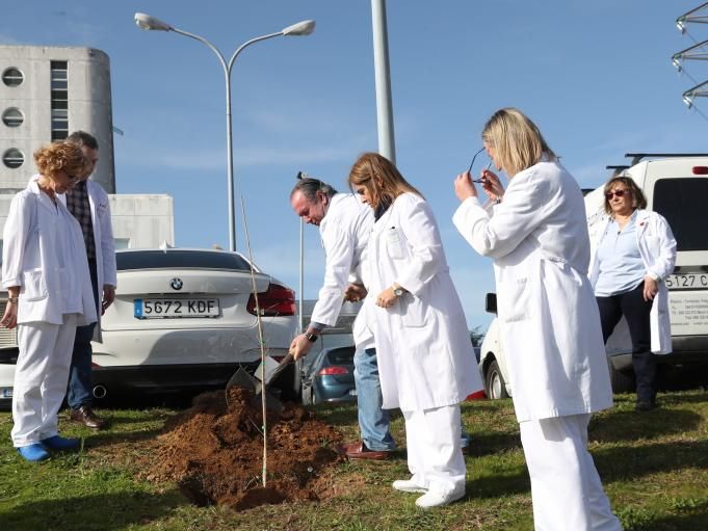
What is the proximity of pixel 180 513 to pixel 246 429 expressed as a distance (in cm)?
143

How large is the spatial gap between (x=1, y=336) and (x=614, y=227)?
2289 inches

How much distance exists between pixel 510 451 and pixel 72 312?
295 cm

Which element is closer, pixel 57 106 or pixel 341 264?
pixel 341 264

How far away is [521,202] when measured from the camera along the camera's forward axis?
12.4ft

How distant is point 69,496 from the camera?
500 cm

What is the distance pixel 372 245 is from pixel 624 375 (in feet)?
14.0

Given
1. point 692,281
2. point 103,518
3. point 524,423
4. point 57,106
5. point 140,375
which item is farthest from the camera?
point 57,106

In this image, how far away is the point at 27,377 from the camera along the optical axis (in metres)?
5.70

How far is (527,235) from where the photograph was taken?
384cm

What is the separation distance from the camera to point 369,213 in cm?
584

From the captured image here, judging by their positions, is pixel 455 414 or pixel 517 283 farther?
pixel 455 414

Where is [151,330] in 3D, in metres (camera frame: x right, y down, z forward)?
(-1.55, 0.50, 7.05)

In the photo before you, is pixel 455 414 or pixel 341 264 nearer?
pixel 455 414

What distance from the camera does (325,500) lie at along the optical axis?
16.3ft

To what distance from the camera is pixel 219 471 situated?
5.33 m

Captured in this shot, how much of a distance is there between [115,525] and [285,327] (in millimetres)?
3177

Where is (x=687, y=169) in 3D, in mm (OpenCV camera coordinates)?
(3156, -902, 8960)

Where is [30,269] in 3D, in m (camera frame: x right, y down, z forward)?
(-2.01, 0.03, 5.71)

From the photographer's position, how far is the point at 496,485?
5159 millimetres

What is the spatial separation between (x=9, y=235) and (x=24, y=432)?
1.24 m

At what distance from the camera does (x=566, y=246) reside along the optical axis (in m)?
3.82

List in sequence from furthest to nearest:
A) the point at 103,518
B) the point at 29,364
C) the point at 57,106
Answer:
1. the point at 57,106
2. the point at 29,364
3. the point at 103,518
